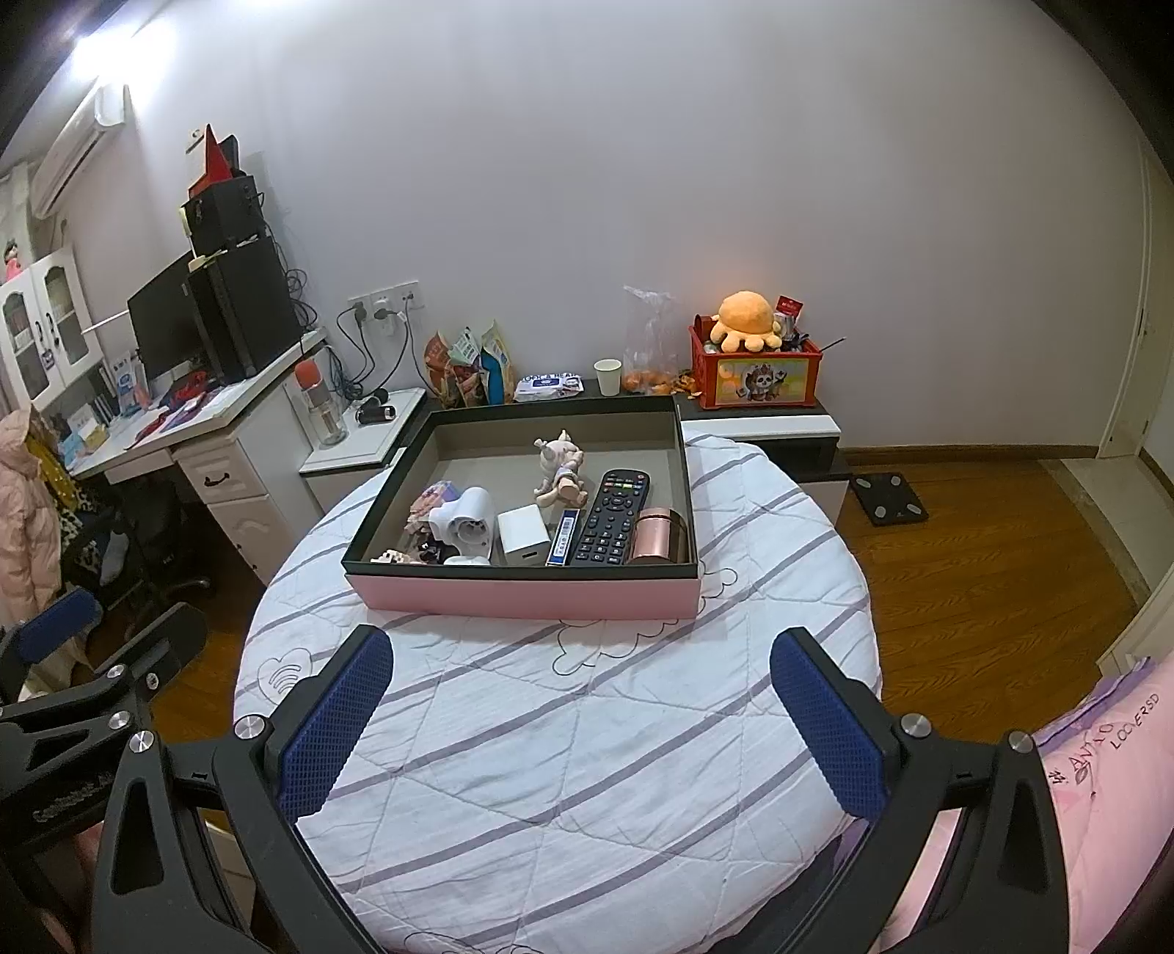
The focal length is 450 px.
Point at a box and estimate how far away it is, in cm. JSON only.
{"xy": [486, 448], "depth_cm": 51.7}
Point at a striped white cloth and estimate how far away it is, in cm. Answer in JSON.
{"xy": [552, 787], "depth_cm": 24.1}
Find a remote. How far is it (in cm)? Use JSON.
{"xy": [605, 534], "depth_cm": 37.4}
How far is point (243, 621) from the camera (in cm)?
127.4
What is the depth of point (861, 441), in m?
1.429
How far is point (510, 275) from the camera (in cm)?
114.5
